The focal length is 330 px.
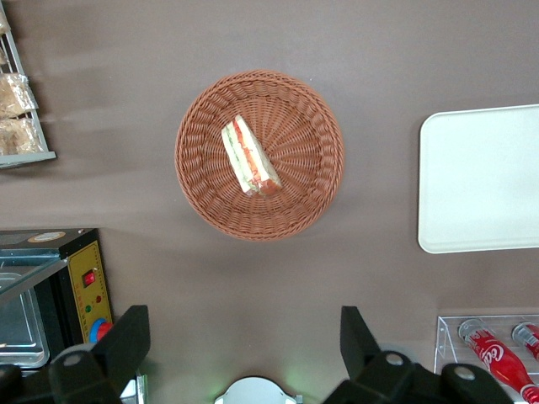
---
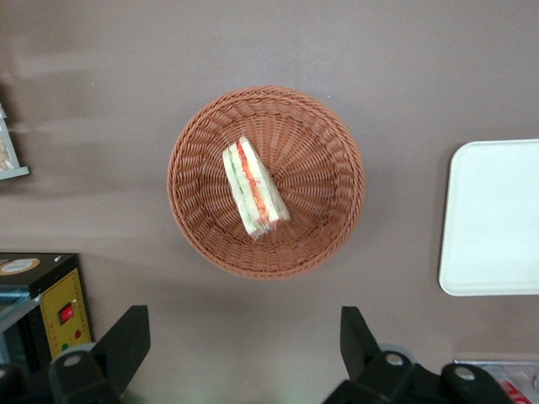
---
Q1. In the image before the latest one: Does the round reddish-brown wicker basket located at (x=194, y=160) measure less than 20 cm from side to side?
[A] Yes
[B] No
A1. B

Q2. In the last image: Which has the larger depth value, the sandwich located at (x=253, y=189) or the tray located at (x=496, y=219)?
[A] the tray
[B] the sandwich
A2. A

